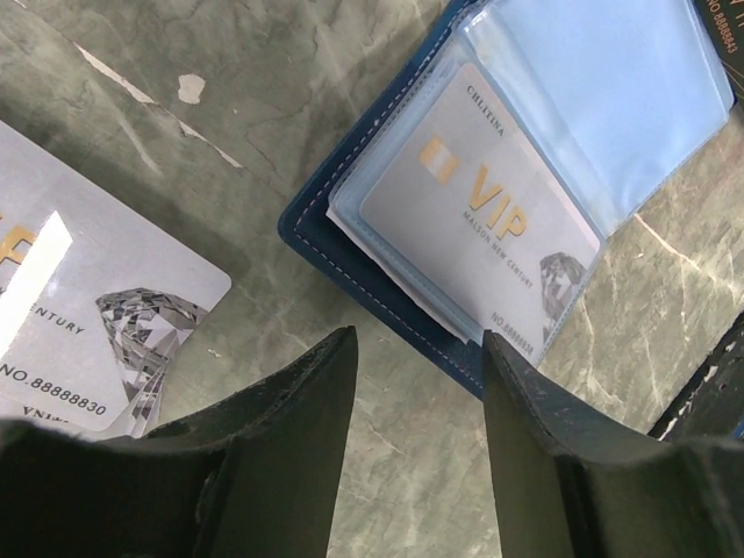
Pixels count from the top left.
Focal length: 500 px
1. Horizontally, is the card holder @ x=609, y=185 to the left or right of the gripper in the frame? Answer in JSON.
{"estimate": "right"}
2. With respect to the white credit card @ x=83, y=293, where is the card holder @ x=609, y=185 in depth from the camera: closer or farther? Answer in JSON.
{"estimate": "farther"}
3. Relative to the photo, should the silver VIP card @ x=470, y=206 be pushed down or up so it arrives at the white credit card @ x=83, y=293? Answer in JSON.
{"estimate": "down"}
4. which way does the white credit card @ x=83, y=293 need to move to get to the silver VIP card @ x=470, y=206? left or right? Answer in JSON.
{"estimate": "right"}
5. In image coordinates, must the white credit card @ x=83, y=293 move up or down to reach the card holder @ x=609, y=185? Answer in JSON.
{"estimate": "up"}
